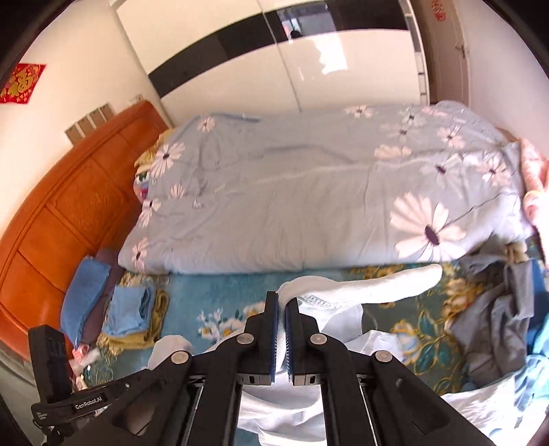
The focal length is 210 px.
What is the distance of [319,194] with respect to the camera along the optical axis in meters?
0.564

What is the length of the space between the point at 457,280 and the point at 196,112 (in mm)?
1883

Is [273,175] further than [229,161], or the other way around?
[229,161]

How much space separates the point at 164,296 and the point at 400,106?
144.1cm

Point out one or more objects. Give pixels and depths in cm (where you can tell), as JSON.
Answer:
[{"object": "rolled daisy-print quilt", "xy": [308, 199], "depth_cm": 56.9}, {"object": "orange wooden headboard", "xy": [68, 212]}]

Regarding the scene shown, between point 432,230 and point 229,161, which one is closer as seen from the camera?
point 432,230

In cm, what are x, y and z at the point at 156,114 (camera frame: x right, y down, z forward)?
(-89.2, -93.5, 114.8)

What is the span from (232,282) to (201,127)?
98.8 centimetres

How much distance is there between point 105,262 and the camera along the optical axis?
27.11 inches

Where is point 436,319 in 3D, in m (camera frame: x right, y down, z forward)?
(0.310, 0.153, 0.308)

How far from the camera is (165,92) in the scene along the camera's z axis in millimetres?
1241

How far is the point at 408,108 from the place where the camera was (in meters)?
0.846

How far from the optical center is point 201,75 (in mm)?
1142

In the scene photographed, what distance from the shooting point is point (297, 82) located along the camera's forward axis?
1163 mm

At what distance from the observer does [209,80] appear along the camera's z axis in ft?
3.855

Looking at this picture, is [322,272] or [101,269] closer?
[322,272]

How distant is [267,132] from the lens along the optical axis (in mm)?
1056

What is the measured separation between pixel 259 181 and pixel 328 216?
12.68 inches
